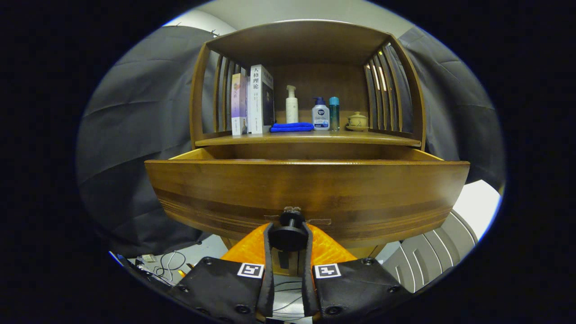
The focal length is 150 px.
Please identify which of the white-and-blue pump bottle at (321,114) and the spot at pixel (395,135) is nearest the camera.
I'd say the spot at pixel (395,135).

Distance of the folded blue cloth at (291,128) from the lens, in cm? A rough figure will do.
Roughly 44 cm from the viewpoint.

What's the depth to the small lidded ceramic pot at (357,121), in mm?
Roughly 458 mm.

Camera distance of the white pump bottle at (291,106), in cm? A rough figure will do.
Roughly 47 cm from the viewpoint.

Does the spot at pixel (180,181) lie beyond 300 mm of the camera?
Nope

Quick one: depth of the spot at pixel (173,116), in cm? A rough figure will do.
Roughly 61 cm.

